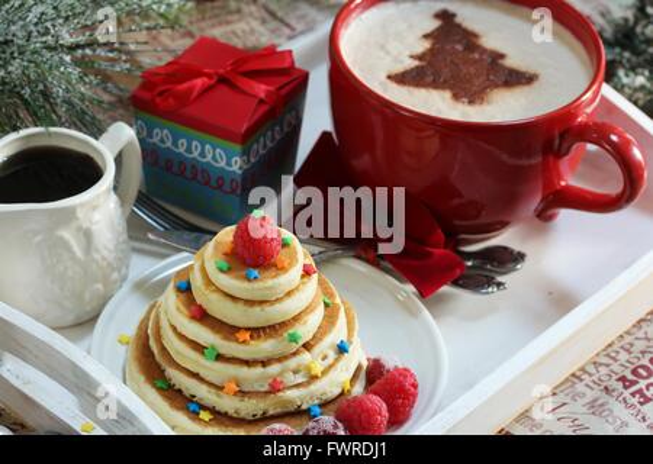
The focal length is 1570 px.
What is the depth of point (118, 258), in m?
0.703
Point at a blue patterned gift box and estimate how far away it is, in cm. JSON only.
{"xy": [219, 139], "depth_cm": 73.1}
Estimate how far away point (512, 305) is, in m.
0.729
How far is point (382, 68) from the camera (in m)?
0.737
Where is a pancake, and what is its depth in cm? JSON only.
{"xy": [179, 402], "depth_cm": 65.5}
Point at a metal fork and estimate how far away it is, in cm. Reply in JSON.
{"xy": [334, 250], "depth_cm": 73.3}
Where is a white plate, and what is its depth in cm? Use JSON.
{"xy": [353, 283], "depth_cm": 72.7}
